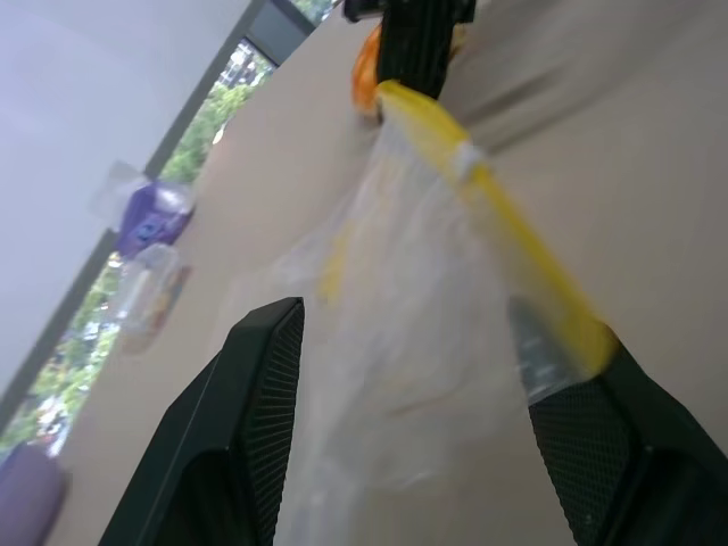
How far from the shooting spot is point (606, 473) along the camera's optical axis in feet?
0.22

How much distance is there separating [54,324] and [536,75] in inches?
28.05

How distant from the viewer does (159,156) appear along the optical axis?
78.9cm

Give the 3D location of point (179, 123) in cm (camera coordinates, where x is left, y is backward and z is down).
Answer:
(34.0, -81.9, -28.9)

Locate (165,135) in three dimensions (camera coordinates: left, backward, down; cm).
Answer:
(35.4, -79.5, -25.8)

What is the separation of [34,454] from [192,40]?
2.484ft

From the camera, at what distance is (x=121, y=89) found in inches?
29.49

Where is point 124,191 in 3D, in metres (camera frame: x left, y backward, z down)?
(0.310, -0.578, -0.115)

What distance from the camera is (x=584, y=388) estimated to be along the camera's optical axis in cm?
7.0

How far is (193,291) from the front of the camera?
40.5cm

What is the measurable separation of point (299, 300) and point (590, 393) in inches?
2.28

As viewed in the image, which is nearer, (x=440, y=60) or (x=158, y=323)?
(x=440, y=60)

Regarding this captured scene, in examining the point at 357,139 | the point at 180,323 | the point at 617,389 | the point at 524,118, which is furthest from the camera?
the point at 180,323

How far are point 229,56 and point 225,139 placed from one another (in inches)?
11.73

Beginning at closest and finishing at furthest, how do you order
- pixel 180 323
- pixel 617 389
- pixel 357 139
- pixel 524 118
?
pixel 617 389 < pixel 524 118 < pixel 357 139 < pixel 180 323

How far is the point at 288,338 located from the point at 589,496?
0.186 ft

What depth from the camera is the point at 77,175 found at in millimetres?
694

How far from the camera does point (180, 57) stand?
821 mm

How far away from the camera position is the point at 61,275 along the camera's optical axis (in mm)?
665

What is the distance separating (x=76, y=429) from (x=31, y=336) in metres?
0.25

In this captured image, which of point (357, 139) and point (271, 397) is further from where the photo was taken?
point (357, 139)

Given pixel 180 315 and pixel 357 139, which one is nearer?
pixel 357 139

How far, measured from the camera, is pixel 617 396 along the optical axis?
65 millimetres
